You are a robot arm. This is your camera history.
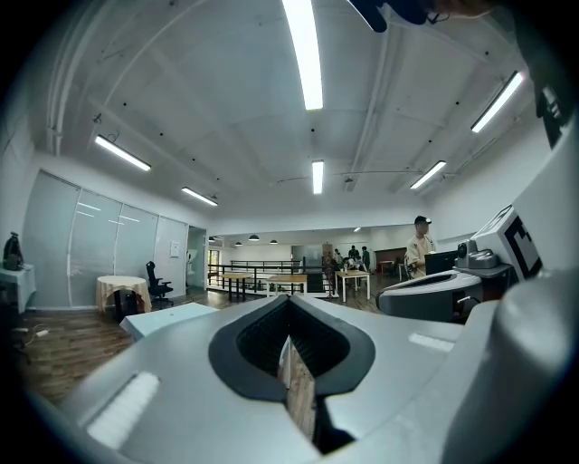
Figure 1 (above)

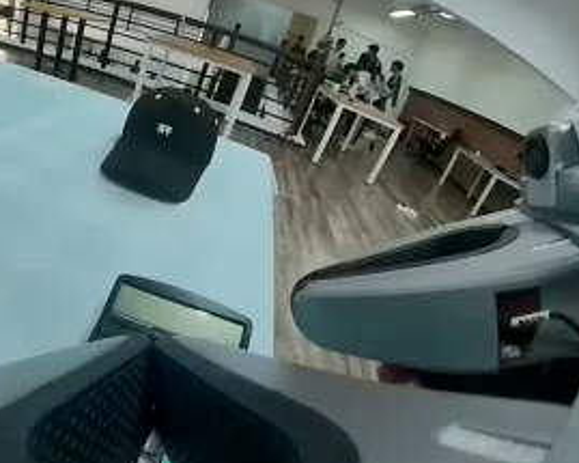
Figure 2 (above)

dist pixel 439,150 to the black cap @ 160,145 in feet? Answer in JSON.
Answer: {"result_ft": 23.3}
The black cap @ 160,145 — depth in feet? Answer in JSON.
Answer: {"result_ft": 1.5}
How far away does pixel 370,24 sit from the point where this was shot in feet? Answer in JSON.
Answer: {"result_ft": 16.9}
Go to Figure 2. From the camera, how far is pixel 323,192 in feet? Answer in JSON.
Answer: {"result_ft": 9.7}
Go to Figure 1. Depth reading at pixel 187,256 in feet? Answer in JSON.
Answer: {"result_ft": 14.6}
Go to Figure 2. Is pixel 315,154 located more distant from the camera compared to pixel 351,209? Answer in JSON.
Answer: {"result": true}
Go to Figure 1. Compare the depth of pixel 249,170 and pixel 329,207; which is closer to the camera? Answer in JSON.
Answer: {"result": "pixel 249,170"}
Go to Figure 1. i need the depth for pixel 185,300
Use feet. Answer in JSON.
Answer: {"result_ft": 10.1}
